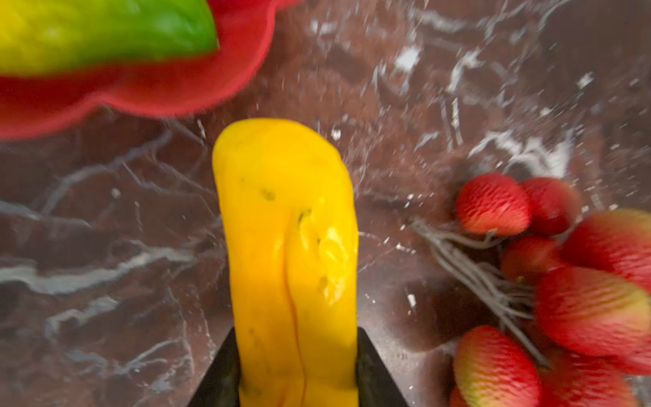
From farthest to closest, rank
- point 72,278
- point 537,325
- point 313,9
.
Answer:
point 313,9 > point 537,325 > point 72,278

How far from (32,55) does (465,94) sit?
25.5cm

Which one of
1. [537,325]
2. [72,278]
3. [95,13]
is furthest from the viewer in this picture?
[537,325]

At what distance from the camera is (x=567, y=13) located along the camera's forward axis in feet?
0.795

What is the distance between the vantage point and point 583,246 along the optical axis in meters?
0.158

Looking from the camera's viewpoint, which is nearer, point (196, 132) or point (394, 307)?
point (196, 132)

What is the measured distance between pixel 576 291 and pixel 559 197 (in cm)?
6.4

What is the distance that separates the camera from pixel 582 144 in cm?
23.4

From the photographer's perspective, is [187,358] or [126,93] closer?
[126,93]

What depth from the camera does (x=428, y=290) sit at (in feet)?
0.627

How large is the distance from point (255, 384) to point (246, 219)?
0.042 metres

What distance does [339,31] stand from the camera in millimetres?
188

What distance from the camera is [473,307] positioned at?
0.652ft

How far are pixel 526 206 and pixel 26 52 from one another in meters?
0.260

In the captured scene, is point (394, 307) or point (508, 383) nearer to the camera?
point (508, 383)

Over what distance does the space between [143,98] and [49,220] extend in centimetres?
9.3

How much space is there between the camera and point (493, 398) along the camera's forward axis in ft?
0.462

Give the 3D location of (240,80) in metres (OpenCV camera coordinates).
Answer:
(-0.039, -0.052, 0.117)

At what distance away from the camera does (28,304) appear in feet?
0.434

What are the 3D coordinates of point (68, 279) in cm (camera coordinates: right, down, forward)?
(-14.2, 3.9, 13.8)

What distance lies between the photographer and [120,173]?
147 millimetres

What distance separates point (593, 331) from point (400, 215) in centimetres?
9.9

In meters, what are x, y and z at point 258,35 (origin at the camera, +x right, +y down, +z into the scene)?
(-0.033, -0.075, 0.124)
